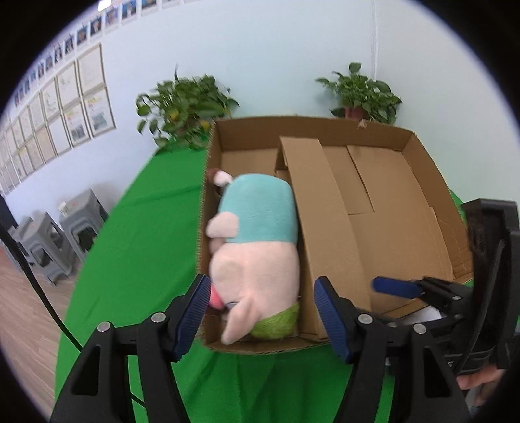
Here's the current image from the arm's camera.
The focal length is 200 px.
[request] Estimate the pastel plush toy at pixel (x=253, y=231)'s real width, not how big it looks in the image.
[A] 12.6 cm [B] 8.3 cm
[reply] B
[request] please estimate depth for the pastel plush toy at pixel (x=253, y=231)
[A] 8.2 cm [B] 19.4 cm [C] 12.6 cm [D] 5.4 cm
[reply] B
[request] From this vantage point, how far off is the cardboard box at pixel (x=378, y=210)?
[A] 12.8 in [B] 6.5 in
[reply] A
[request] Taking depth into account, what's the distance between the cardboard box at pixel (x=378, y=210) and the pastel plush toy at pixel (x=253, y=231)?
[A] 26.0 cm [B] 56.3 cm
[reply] A
